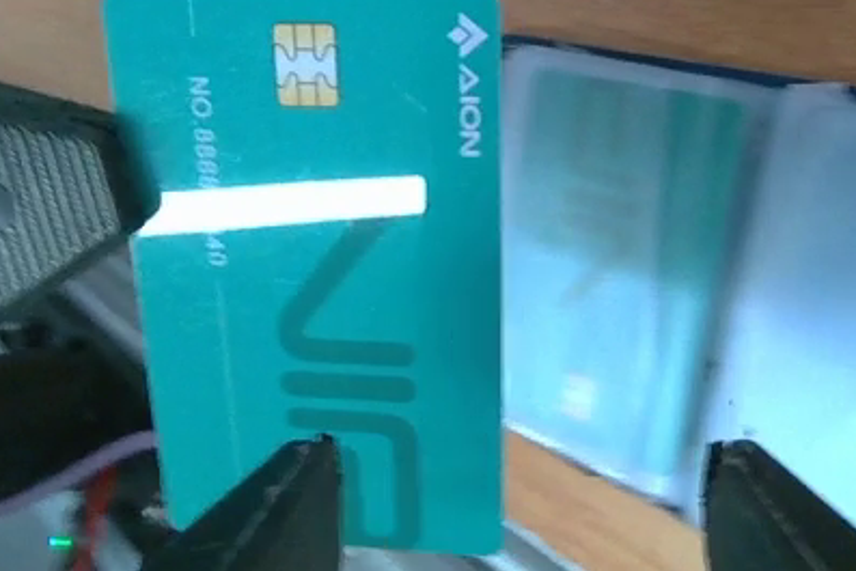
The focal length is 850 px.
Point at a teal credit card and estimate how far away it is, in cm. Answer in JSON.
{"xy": [318, 257], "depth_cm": 11.8}
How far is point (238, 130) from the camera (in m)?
0.12
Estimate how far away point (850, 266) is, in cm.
16.1
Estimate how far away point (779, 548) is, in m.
0.07
